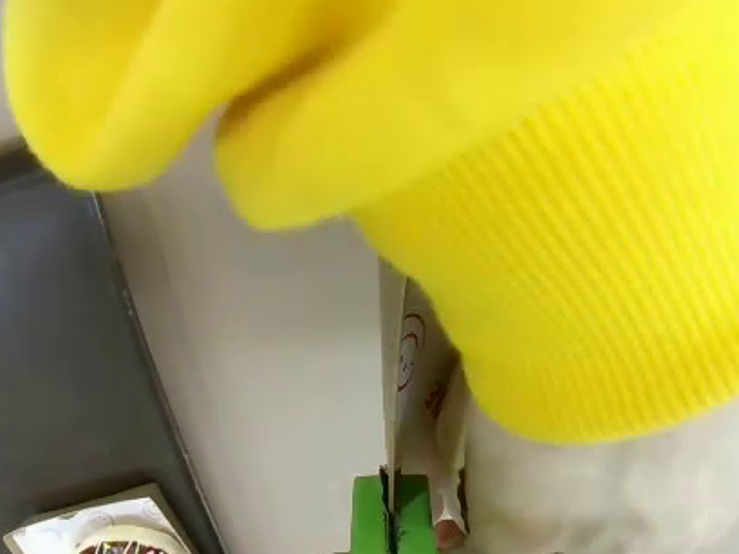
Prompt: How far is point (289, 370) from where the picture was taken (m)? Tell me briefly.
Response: Measured from the camera, point (289, 370) is 0.396 meters away.

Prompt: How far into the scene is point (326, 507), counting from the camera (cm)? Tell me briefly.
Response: The depth of point (326, 507) is 43.0 centimeters.

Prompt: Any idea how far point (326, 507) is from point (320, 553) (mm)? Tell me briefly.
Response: Between point (326, 507) and point (320, 553), the distance is 43 millimeters.

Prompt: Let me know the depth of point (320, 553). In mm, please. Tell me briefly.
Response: Point (320, 553) appears at a camera distance of 443 millimeters.

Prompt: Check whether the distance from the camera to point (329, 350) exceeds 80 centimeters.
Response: nope

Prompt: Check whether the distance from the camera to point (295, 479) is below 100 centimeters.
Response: yep

